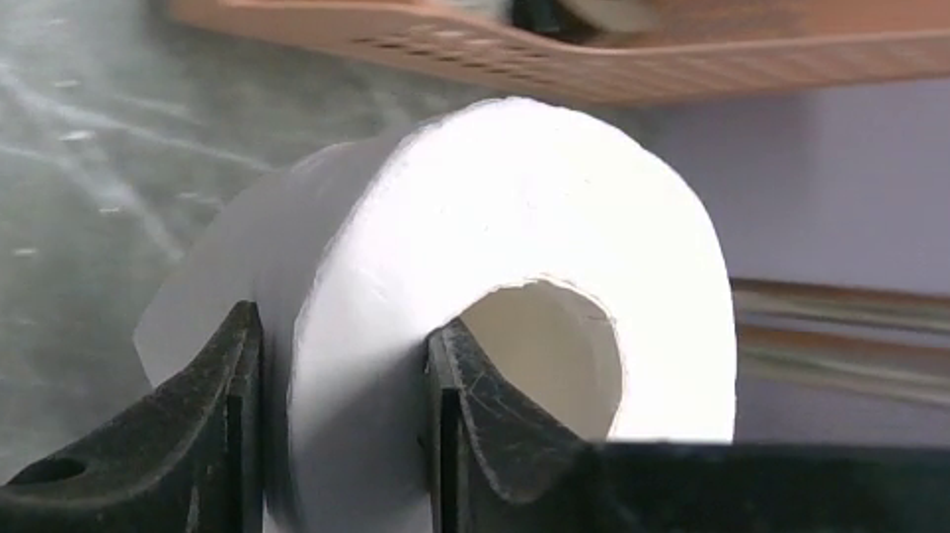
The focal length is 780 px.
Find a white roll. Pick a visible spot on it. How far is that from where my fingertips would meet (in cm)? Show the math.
Where the fingertips would meet: at (377, 319), depth ≈ 14.9 cm
White roll: at (512, 216), depth ≈ 13.6 cm
Forward = object depth - fingertip depth = 13.6 - 14.9 = -1.3 cm
Right of the fingertips ≈ 2.4 cm
Down from the fingertips ≈ -1.9 cm
Distance = sqrt(forward^2 + right^2 + down^2) = sqrt((-1.3)^2 + 2.4^2 + (-1.9)^2) = 3.3 cm
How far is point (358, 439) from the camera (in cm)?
12.2
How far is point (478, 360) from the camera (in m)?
0.113
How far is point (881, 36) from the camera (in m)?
0.325
